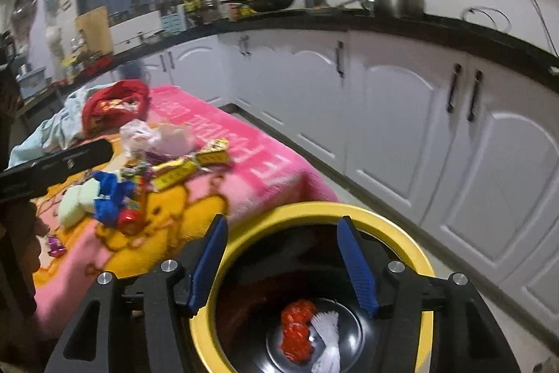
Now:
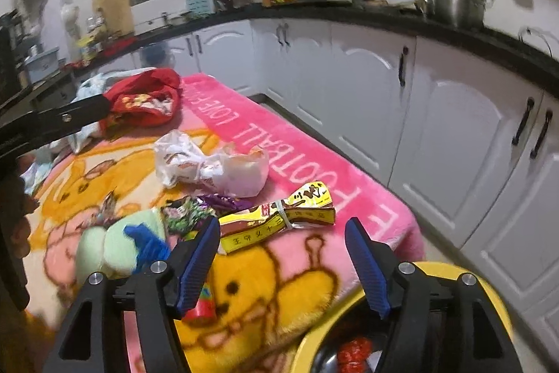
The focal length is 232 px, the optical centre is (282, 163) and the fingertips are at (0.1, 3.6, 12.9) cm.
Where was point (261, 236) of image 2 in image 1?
[180, 175]
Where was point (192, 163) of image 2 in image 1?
[144, 137]
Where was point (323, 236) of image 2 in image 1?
[224, 175]
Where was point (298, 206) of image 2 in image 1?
[203, 153]
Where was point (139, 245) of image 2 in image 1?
[100, 181]
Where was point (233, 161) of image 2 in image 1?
[165, 128]
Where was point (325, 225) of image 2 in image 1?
[226, 167]
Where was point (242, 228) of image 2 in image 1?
[166, 170]
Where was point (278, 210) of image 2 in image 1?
[191, 157]
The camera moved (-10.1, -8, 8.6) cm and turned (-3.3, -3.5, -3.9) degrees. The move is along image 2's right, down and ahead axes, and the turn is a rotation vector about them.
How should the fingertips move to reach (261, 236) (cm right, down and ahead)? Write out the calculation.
In image 1: (180, 175)
Lens distortion: small
Without the rotation = (180, 175) rotated by (3.3, 3.5, 3.9) degrees = (196, 155)
Disparity in y = 155 - 236 = -81 px
Pixels from centre = 155 - 163 = -8 px
Depth = (focal length * move down - pixels from centre * move ahead) / disparity = (232 * (-8) - (-8) * 8.6) / (-81) = (-1856 - (-68.8)) / (-81) = -1787.2 / (-81) = 22.1 cm
Right of the camera ≈ -2.1 cm
Down from the camera ≈ 7.2 cm
Offset = (right, down, depth) - fingertips = (-2.1, 7.2, 22.1) - (0.1, 3.6, 12.9) = (-2.2, 3.6, 9.2) cm
Between the fingers? no
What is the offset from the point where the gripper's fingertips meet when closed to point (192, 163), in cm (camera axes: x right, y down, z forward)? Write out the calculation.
In image 1: (144, 137)
Lens distortion: too large to triangulate
Depth ≈ 26.9 cm
Right of the camera ≈ -11.0 cm
Down from the camera ≈ 0.0 cm
Offset = (right, down, depth) - fingertips = (-11.0, 0.0, 26.9) - (0.1, 3.6, 12.9) = (-11.1, -3.6, 14.0) cm
Between the fingers? no
